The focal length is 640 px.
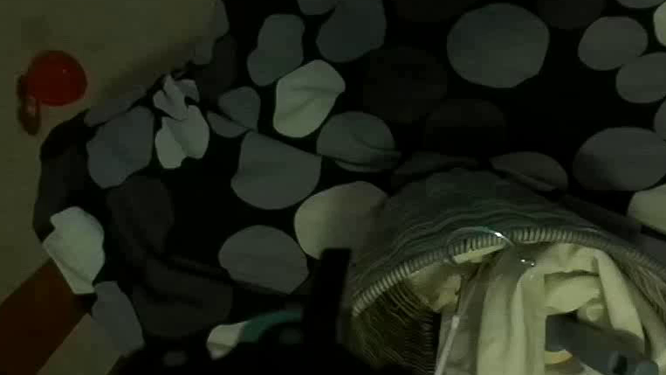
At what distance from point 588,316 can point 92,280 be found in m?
0.564

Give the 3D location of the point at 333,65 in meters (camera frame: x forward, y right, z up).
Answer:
(0.615, 0.002, 0.116)

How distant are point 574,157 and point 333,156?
228mm

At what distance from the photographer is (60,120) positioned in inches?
62.58

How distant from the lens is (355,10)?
0.605 meters

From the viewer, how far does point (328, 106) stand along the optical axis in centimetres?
61.7

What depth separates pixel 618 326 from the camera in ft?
1.359

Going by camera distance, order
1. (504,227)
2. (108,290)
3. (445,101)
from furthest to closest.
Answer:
(108,290), (445,101), (504,227)

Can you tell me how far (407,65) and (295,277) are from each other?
0.248 meters

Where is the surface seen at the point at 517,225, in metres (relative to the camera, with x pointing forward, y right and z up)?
(0.365, 0.108, -0.022)

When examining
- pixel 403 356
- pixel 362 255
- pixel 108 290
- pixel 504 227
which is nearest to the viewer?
pixel 504 227

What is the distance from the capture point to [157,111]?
0.798 metres

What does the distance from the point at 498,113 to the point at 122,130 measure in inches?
18.63

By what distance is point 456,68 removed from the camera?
0.565 metres

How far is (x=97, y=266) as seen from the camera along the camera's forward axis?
0.768 m

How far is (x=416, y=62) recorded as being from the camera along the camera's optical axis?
1.888ft

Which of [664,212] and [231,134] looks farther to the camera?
[231,134]

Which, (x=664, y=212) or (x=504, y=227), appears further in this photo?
(x=664, y=212)

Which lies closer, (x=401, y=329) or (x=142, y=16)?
(x=401, y=329)

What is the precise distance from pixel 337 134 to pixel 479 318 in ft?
0.844

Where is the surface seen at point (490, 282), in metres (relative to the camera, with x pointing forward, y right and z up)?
(0.421, 0.106, -0.064)

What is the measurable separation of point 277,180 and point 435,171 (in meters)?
0.159

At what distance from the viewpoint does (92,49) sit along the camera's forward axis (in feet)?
4.898
